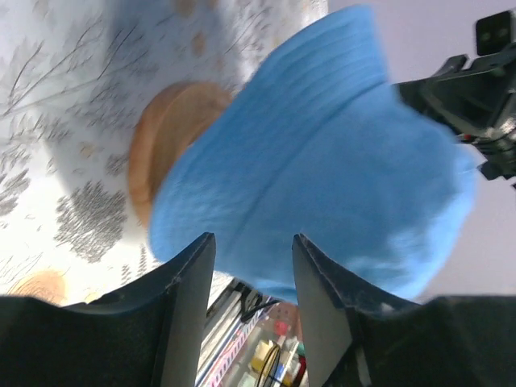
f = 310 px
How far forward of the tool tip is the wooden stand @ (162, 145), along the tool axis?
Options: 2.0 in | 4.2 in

4.2 in

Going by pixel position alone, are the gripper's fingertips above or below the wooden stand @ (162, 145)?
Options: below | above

below

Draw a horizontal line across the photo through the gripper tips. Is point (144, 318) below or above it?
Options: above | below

below

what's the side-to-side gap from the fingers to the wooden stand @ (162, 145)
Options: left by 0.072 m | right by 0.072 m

left by 0.072 m

